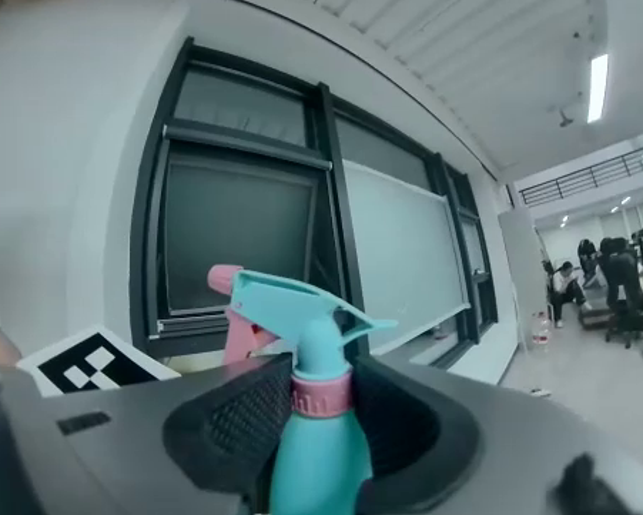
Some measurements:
> If you measured straight from point (221,197) to point (218,123) with a ruler, what would you get? Reply in plain English.
From point (221,197) to point (218,123) it is 49.9 centimeters.
> If I'm looking through this camera, how far away is point (173,197)? Reply in plain English.
Point (173,197) has a depth from the camera of 84.2 centimeters.
> Am I right that point (160,337) is closer to the camera than point (350,160), or not? (Y/N)
Y
> i need the depth for point (198,184)
Reply in plain English.
Point (198,184) appears at a camera distance of 90.5 centimeters.
> Find the depth of point (466,72). Reply in plain English.
The distance from the camera to point (466,72) comes out to 138.9 centimeters.
> distance camera point (218,123)
Reply in plain English.
Point (218,123) lies at roughly 104.9 centimeters from the camera.
> Report the depth value at point (221,197). Reply in plain English.
Point (221,197) has a depth from the camera of 97.4 centimeters.
> How far does point (466,72) sit from point (198,184)? Reply in plain English.
The Euclidean distance from point (198,184) to point (466,72) measures 245.0 centimeters.
